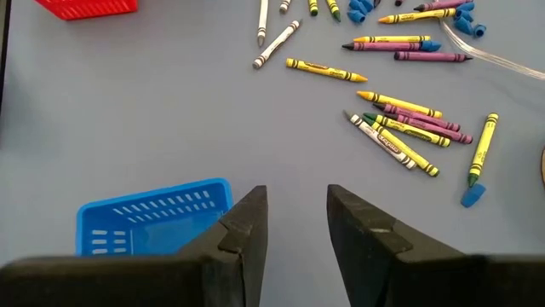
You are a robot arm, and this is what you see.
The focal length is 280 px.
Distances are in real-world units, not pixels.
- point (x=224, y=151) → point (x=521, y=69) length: 35 centimetres.
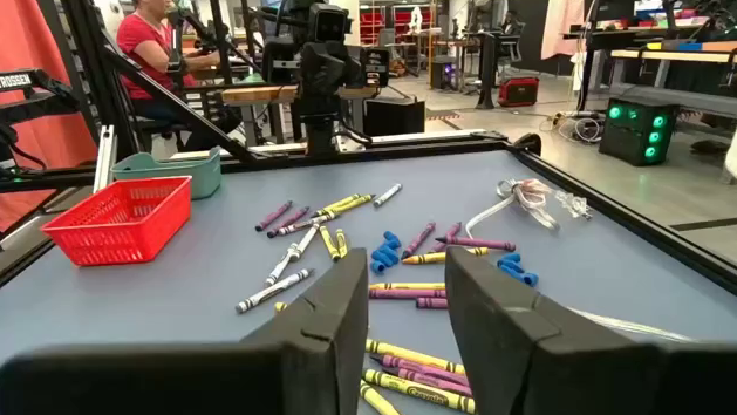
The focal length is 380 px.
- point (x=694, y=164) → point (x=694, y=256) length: 317 centimetres.
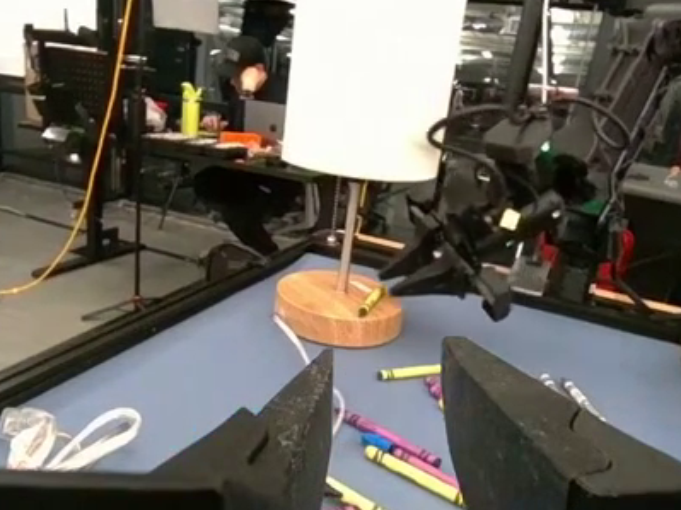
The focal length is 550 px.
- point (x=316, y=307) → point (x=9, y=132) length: 440 centimetres.
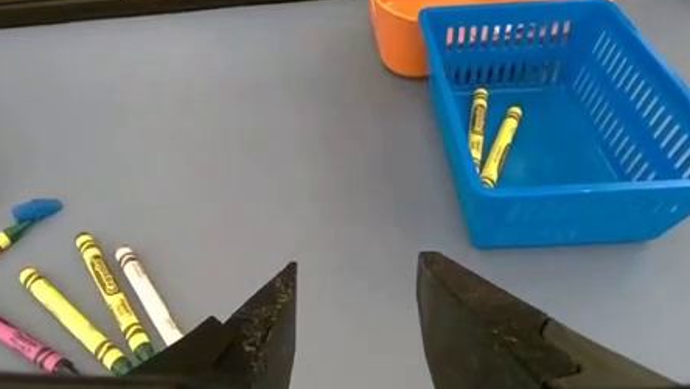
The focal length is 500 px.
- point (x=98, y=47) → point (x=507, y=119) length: 31 centimetres.
